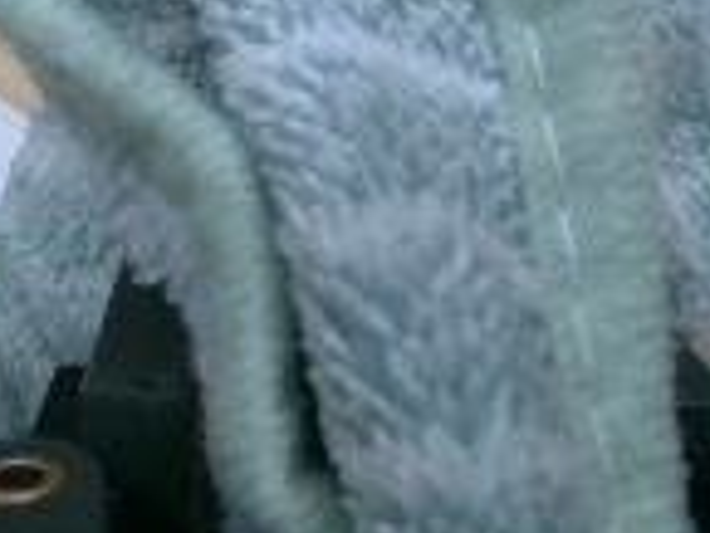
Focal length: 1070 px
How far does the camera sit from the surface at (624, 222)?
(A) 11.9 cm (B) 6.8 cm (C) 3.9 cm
B

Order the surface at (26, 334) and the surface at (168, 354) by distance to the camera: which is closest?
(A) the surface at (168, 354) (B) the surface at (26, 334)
A

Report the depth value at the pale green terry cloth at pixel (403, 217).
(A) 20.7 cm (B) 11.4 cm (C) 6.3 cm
C

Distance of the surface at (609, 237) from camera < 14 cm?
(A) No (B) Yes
B

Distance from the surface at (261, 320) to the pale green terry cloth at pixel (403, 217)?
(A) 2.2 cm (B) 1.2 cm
B

